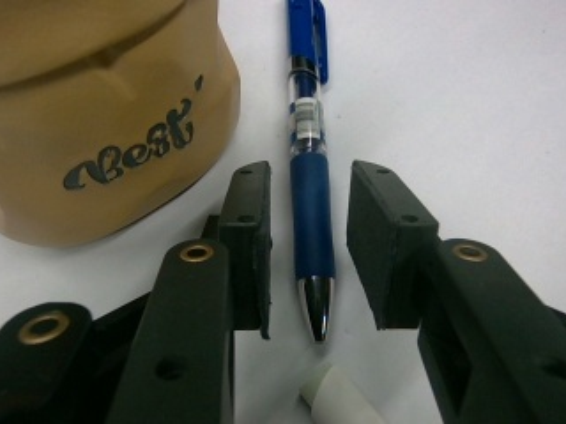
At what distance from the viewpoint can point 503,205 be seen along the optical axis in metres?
0.12

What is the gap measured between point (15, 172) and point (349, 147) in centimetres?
9.5

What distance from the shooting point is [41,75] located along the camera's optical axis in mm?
65

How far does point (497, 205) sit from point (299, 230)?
6.6 centimetres

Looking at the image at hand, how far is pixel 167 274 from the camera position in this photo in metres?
0.07

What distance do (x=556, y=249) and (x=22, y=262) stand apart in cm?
16.0

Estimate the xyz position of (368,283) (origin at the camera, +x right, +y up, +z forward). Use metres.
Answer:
(0.020, -0.017, 0.091)

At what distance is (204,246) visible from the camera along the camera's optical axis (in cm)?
7.5

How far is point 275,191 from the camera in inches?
4.87

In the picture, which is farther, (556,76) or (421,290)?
(556,76)

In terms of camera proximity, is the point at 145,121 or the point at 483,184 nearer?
the point at 145,121

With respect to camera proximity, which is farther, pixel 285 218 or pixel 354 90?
pixel 354 90

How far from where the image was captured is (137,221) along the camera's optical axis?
0.12m

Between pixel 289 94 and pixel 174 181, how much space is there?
5.3 centimetres

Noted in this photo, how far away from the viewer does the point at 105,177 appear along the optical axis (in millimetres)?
90

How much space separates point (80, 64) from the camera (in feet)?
0.22

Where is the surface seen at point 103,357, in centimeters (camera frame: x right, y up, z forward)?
(-3.0, -2.5, 6.5)

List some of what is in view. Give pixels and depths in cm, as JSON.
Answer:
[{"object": "slim blue plastic ballpoint pen", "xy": [312, 198], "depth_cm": 11.1}, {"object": "tan paper pouch", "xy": [76, 115], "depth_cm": 7.3}]
